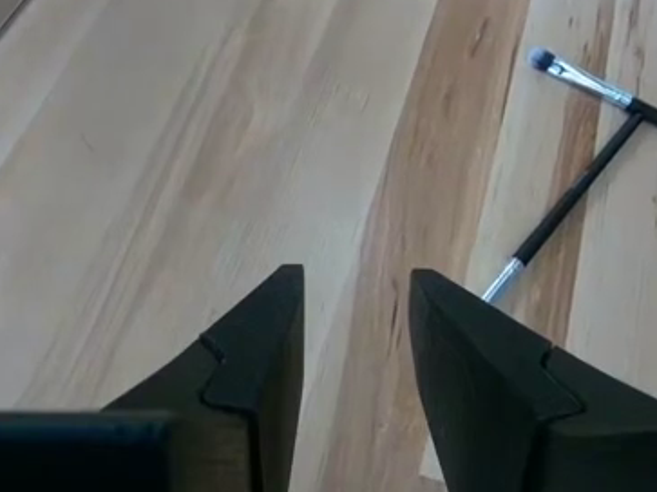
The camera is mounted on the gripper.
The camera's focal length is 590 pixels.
The distance from the gripper fingertips to the crossed brushes at <627, 125> is what? Round it. Say it as you would aloud. -> Twenty-two centimetres.
